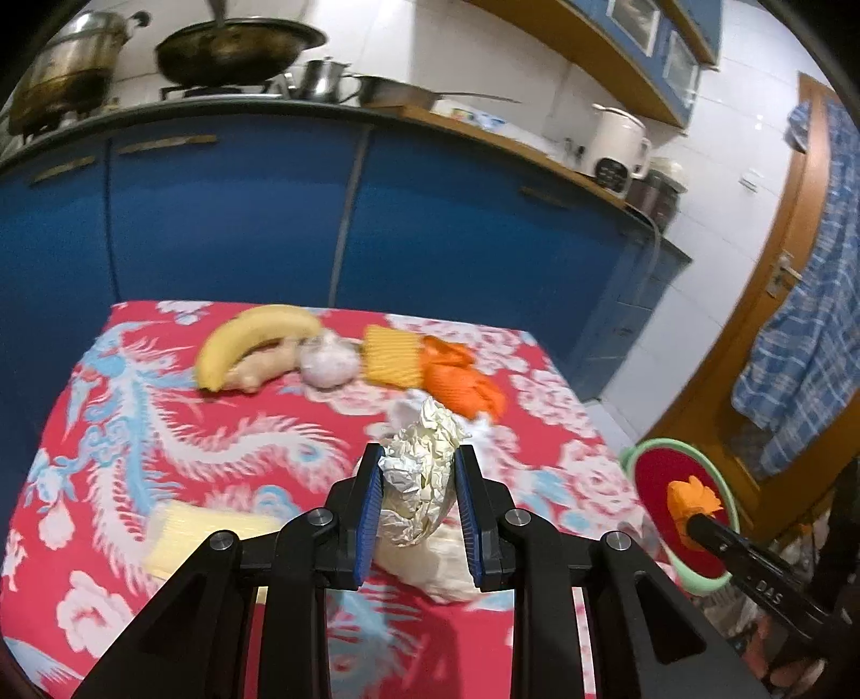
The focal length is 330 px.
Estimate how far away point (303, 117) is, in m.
0.327
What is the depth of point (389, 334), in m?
0.342
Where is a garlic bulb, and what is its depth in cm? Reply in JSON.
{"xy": [329, 361], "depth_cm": 26.8}
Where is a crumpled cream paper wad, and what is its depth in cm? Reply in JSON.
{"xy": [422, 478], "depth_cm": 11.2}
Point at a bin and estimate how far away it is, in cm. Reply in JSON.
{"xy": [645, 468], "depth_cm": 40.2}
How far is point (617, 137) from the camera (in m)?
0.650
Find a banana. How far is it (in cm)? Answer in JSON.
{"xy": [252, 339], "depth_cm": 27.8}
